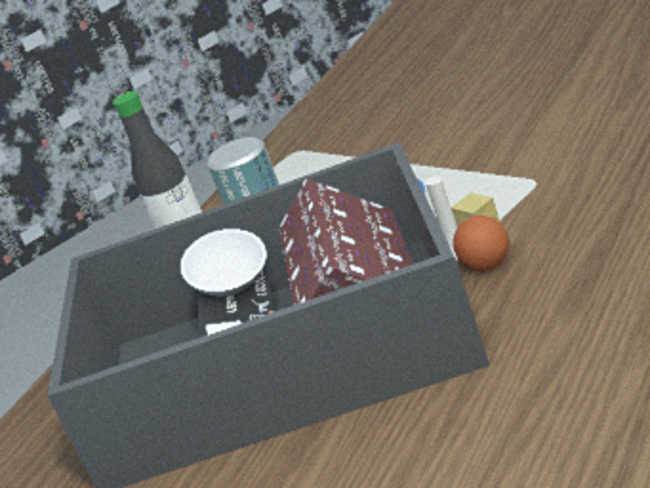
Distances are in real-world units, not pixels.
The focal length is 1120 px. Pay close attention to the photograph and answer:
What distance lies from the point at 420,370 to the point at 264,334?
0.485 feet

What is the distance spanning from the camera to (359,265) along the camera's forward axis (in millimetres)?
1057

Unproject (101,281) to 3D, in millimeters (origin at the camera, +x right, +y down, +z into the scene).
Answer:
(-246, 41, 1228)

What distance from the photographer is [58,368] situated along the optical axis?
40.50 inches

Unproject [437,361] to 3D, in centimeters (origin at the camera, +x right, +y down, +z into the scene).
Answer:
(10.0, 10.5, 102.6)

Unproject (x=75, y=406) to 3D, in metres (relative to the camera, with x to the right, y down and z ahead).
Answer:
(-0.224, 0.147, 1.003)

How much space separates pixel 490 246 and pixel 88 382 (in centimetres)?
41.7

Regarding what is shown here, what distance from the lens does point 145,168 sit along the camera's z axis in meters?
1.295

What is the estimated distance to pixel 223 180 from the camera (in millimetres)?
1342

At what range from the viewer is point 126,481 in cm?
104.7

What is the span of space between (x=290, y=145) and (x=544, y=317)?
0.620 m

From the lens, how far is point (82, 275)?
120.8 cm

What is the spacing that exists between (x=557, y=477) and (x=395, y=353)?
0.188 meters

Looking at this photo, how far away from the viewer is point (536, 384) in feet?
3.262

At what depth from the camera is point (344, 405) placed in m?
1.036

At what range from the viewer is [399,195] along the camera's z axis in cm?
122.4
